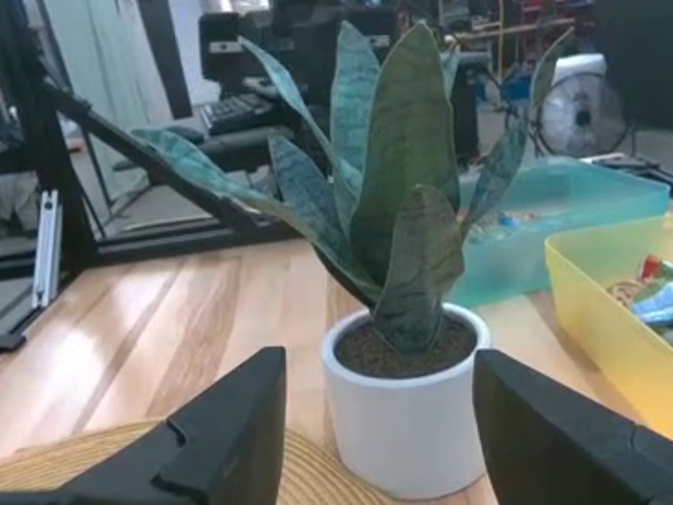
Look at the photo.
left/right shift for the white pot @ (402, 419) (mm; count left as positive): -28
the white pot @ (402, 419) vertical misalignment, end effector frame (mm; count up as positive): -120
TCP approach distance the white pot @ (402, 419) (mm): 158
